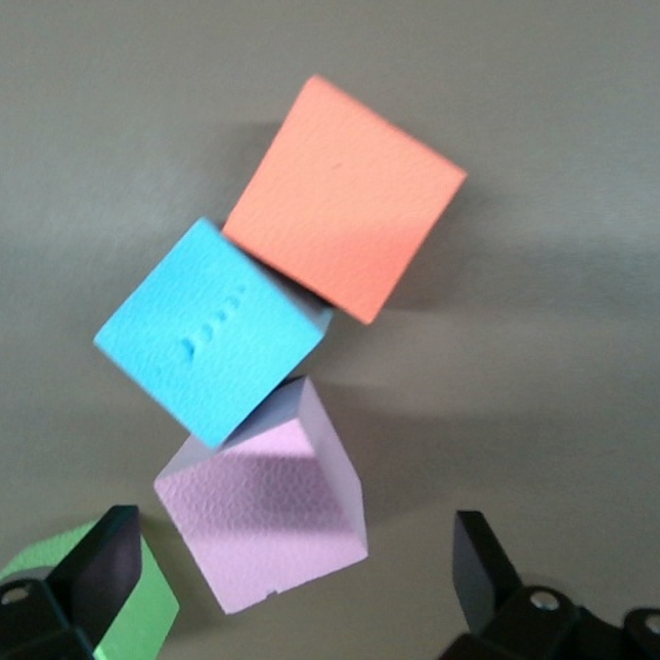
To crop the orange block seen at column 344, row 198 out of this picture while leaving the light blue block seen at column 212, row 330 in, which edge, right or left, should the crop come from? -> Right
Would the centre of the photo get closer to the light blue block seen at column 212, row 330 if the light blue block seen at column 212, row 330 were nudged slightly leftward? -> No
